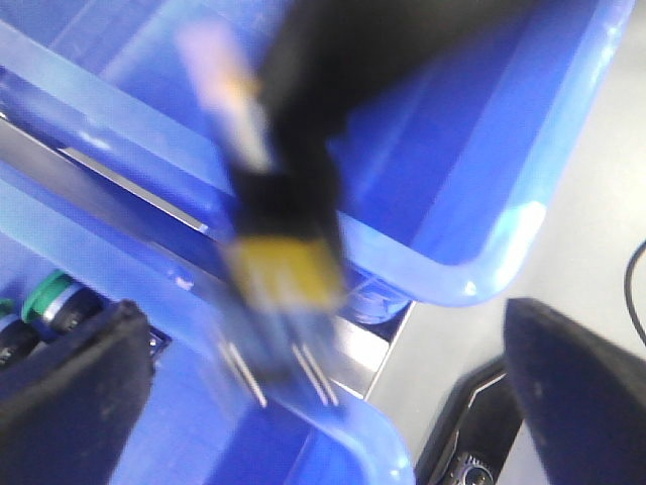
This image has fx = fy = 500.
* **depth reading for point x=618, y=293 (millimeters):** 1100
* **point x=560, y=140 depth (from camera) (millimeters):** 203
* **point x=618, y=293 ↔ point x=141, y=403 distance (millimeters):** 1207
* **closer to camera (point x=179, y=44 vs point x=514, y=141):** point x=514, y=141
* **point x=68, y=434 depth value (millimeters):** 84
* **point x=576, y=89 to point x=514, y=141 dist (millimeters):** 35
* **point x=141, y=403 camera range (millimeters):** 114
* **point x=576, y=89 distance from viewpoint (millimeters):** 211
